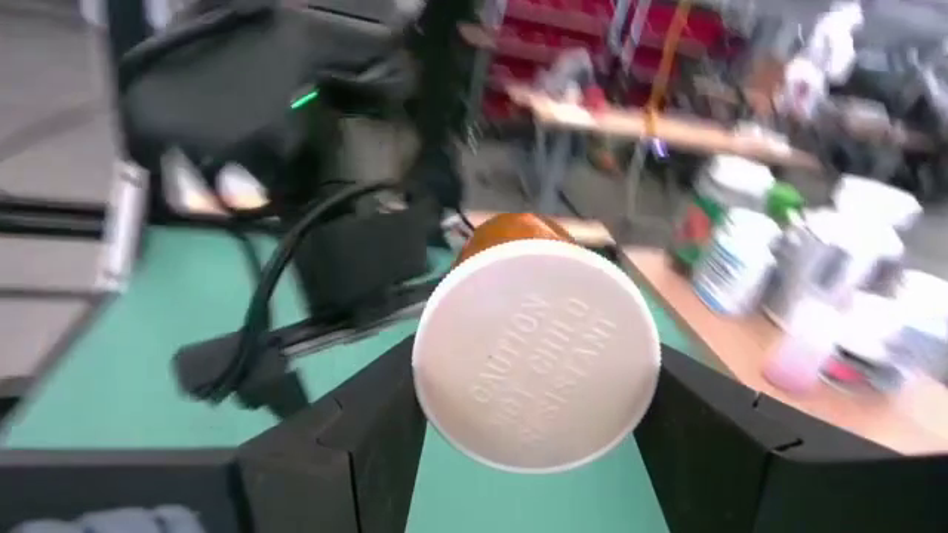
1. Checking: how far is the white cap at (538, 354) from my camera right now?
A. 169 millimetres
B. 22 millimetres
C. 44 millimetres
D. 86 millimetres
D
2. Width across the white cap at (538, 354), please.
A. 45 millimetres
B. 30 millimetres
A
